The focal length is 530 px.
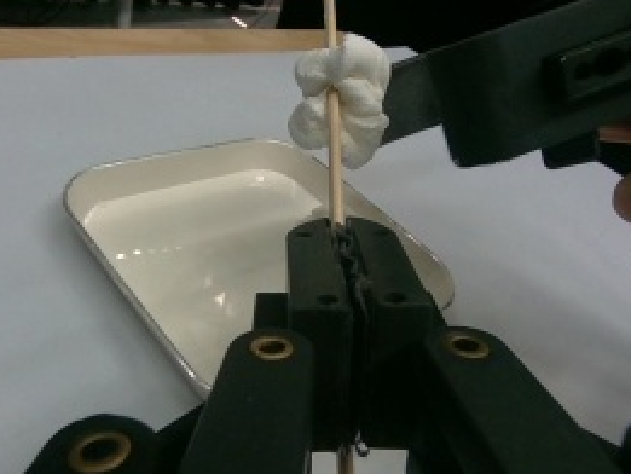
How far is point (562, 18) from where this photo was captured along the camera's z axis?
104mm

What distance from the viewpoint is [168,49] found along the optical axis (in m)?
0.460

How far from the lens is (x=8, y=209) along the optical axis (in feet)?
0.768

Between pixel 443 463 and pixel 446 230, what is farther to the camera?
pixel 446 230

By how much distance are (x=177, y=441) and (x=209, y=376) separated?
0.458ft

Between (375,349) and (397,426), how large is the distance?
0.014 metres

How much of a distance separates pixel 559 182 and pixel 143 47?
376 mm

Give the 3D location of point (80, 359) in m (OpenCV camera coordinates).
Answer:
(-0.087, 0.045, 0.188)

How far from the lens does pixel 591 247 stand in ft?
1.240

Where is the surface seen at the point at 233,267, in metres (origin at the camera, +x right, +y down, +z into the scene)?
(-0.039, 0.015, 0.249)

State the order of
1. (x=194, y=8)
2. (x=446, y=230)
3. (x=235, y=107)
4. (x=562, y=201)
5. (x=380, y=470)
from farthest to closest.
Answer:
(x=194, y=8) > (x=562, y=201) > (x=235, y=107) > (x=446, y=230) > (x=380, y=470)

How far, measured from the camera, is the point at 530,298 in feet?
1.012

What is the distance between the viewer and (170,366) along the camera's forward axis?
198 millimetres

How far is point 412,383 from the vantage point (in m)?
0.080

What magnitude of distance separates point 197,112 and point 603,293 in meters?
0.289

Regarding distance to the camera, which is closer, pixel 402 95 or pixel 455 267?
pixel 402 95

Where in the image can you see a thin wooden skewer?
[332,163]

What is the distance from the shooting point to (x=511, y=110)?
0.105 metres
